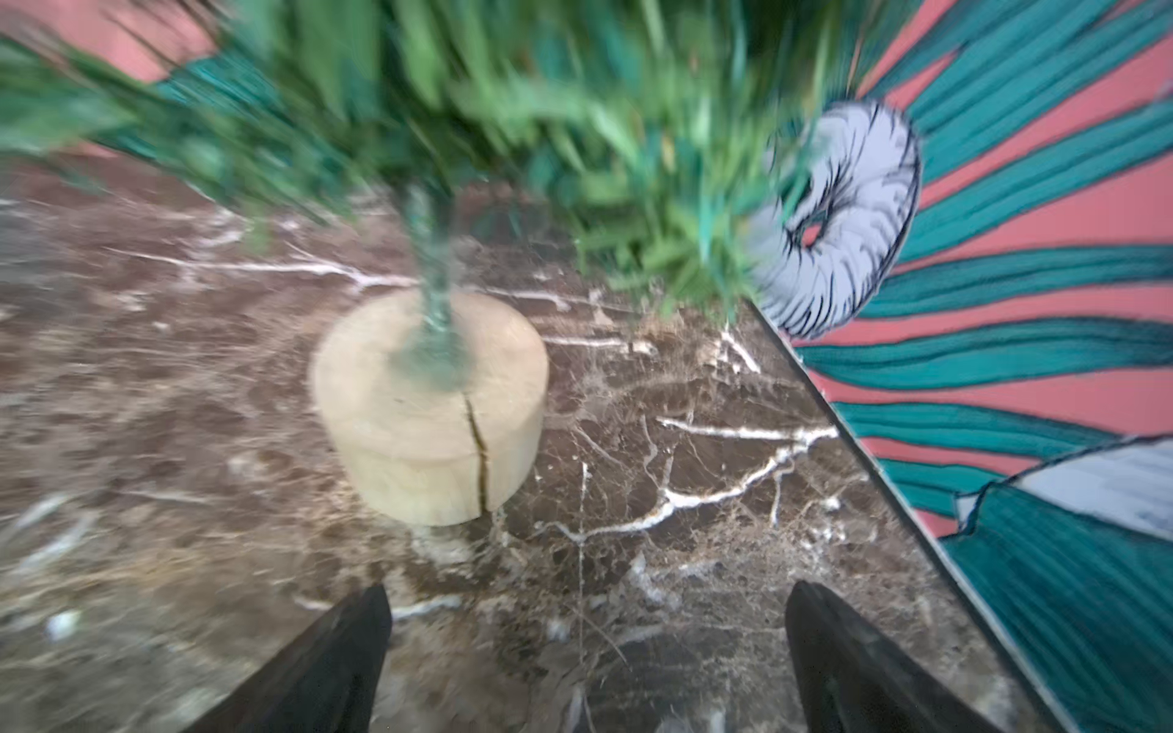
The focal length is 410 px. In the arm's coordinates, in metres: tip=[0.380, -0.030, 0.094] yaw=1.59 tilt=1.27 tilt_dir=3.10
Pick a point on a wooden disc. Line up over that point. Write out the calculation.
Wooden disc: at (401, 429)
Where the gripper would land: (545, 690)
Gap right in the image: about -0.064 m
Gap up in the image: about 0.062 m
Image right, in the arm's axes = (cos(yaw), sin(yaw)) = (cos(1.59), sin(1.59)) = (-0.019, 1.000)
Image up, in the arm's axes = (-sin(yaw), cos(yaw)) = (-1.000, -0.019)
Move = gap right * image right + gap up * image up = -0.064 * (-0.019, 1.000) + 0.062 * (-1.000, -0.019) = (-0.061, -0.065) m
Goal = tip + move = (0.380, -0.030) + (-0.061, -0.065) = (0.319, -0.095) m
Distance to move = sqrt((-0.061)^2 + (-0.065)^2) = 0.089 m
Lined up to begin with (within 0.02 m)? 0.089 >= 0.02, so no
